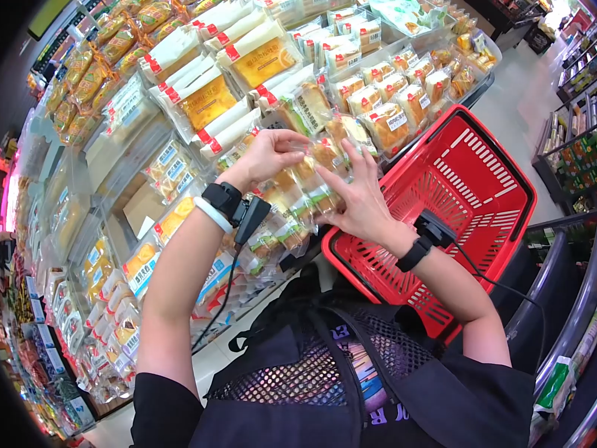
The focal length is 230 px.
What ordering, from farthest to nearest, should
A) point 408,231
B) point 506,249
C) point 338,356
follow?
point 506,249 → point 408,231 → point 338,356

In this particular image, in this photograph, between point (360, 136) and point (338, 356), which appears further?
point (360, 136)

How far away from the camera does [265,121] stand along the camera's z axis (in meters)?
0.418

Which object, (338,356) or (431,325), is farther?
(431,325)

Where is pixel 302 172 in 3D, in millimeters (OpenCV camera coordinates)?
(6, -81, 360)

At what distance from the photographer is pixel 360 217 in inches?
12.60

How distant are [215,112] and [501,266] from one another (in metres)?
0.646

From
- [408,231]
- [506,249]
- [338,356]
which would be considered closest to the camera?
[338,356]

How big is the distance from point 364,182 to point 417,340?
27.0cm

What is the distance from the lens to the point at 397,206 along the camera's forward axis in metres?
0.605

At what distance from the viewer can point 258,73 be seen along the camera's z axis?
0.360 m

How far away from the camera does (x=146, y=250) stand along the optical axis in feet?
1.255

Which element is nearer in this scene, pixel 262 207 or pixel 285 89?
pixel 262 207

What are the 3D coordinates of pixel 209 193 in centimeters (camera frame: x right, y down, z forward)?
(-11.4, -3.8, 27.8)

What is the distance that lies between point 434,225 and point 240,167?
0.944 feet

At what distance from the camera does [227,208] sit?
0.941 feet

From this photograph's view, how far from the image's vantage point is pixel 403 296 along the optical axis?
0.570 meters

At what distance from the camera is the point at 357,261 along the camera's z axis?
56.7 cm

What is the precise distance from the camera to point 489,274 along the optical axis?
1.120ft

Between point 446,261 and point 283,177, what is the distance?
10.94 inches

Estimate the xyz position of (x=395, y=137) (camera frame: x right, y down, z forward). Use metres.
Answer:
(0.200, -0.182, 0.428)

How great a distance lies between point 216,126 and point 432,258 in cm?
41.6

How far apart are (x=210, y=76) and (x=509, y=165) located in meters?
0.662
